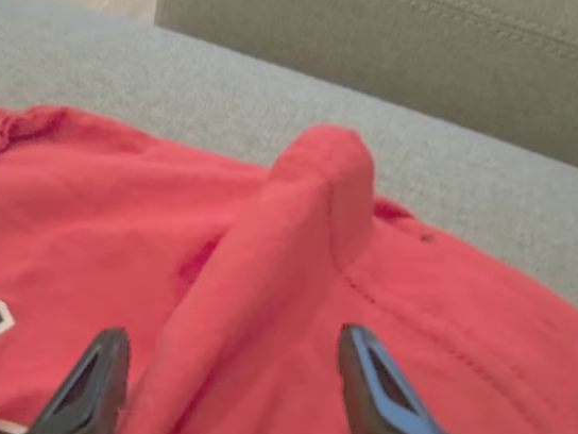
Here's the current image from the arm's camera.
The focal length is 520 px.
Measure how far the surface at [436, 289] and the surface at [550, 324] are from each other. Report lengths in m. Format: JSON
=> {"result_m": 0.036}
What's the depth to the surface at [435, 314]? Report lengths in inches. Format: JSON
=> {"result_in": 6.6}
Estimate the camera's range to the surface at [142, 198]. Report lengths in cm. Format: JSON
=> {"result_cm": 19.0}
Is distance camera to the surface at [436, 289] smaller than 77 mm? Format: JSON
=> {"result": false}
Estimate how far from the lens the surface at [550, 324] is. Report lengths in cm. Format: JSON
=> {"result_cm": 17.4}
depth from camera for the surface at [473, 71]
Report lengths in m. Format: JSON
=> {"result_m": 0.359}
